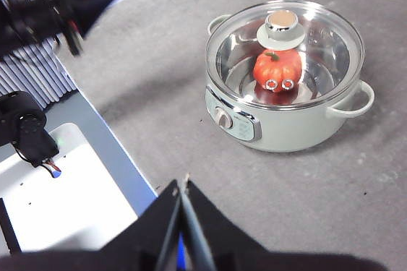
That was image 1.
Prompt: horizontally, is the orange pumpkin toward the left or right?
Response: Right

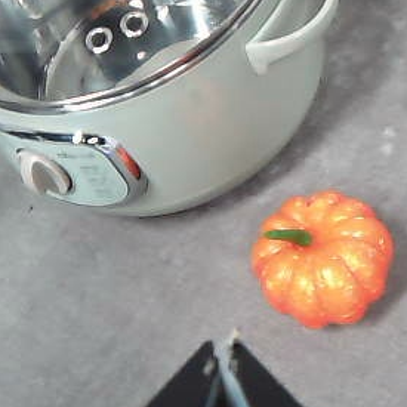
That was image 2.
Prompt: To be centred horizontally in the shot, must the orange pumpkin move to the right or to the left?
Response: Left

